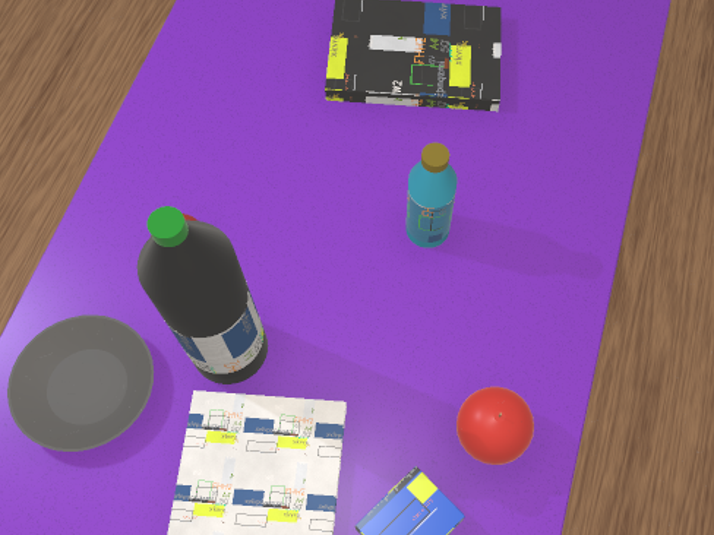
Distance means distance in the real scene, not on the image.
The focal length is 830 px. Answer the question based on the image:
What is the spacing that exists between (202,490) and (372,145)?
481 mm

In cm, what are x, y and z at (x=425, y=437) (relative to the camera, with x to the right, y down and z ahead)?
(7.7, 19.2, 92.3)

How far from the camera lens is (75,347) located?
0.97m

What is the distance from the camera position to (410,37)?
113.1 cm

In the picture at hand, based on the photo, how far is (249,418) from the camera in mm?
922

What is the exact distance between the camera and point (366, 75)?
3.628 ft

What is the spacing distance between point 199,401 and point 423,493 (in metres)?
0.27

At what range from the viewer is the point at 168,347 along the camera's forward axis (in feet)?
3.21

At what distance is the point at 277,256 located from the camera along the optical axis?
102.4cm

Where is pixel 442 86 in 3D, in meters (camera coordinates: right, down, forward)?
(0.114, -0.239, 1.095)

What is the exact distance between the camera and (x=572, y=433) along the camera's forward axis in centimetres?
91.9

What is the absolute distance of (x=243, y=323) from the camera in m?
0.84

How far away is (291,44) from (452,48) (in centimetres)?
22.3
